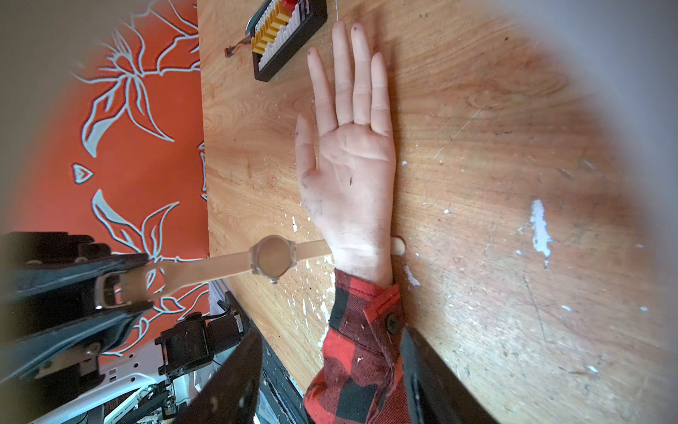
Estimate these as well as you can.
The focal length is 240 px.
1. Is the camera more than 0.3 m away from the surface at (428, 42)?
no
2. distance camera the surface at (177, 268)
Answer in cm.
about 15 cm
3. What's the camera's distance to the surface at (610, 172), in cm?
about 11 cm
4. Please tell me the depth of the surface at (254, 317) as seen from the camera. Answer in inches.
about 19 in
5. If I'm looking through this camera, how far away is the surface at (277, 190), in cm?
about 36 cm
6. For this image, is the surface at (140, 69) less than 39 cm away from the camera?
no
